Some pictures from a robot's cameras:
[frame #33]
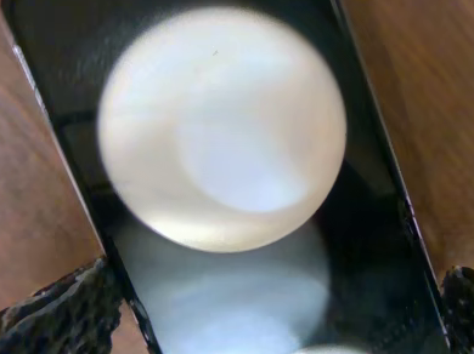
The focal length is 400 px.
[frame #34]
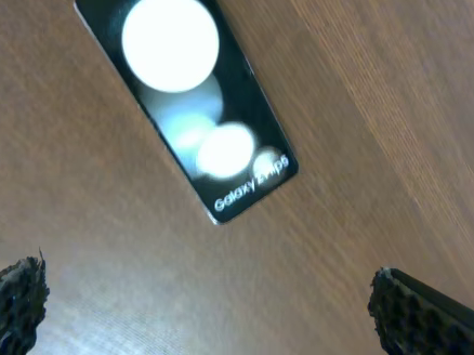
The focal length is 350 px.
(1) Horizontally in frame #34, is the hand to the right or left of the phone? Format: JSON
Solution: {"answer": "right"}
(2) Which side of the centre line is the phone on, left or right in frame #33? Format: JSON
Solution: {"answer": "right"}
